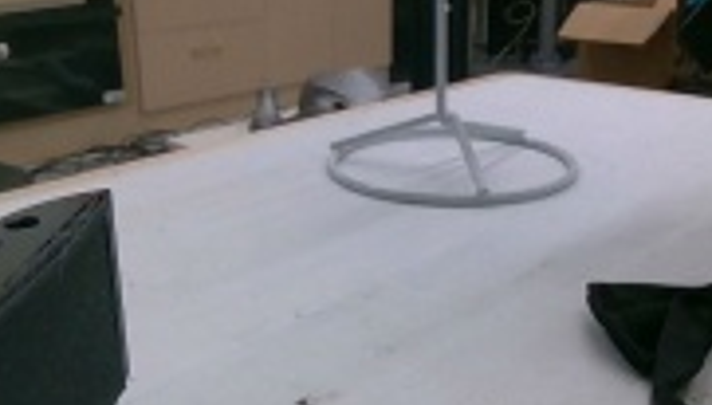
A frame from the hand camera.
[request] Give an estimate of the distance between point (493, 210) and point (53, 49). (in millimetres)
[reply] 2612 millimetres
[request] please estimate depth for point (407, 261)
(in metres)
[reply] 0.351 metres
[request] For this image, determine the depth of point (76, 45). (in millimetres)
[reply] 2806 millimetres
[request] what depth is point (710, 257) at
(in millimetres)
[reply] 350 millimetres
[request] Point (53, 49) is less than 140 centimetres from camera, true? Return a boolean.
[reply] false
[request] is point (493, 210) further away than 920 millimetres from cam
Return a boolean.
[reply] false
